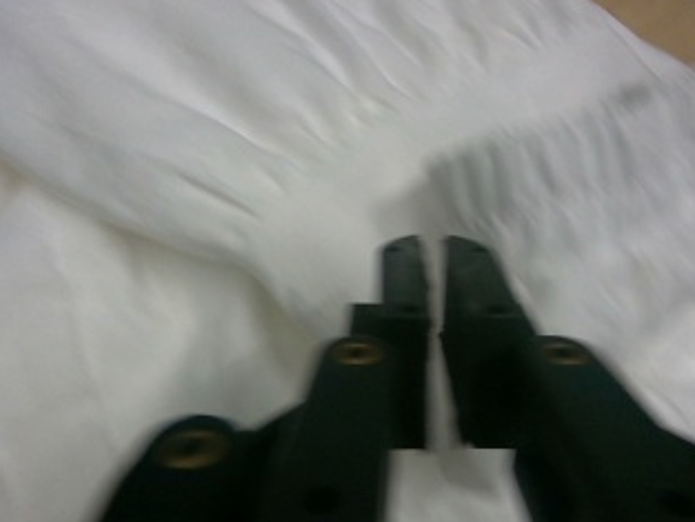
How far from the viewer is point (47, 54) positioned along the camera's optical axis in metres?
0.267

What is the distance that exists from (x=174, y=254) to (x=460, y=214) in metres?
0.124

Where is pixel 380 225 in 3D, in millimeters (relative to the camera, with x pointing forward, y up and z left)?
(215, 16, -15)

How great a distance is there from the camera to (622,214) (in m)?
0.224

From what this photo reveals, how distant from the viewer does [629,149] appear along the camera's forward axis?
0.231 metres

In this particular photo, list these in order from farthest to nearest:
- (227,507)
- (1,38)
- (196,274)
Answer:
1. (1,38)
2. (196,274)
3. (227,507)

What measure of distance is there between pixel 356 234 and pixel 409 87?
4.39 inches

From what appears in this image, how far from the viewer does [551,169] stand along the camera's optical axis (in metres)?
0.220

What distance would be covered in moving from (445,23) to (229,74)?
14.4cm

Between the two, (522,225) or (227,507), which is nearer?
(227,507)

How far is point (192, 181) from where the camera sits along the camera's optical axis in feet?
0.725

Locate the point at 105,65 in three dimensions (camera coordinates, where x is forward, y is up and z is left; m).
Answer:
(0.263, 0.103, 0.126)

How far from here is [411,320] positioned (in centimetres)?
7.9

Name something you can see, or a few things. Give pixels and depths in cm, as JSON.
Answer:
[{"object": "cloth", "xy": [192, 163], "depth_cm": 22.7}]

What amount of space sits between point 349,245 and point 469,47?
175mm

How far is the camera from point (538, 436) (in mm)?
63

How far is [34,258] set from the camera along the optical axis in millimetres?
204

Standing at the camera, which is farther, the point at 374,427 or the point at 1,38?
the point at 1,38
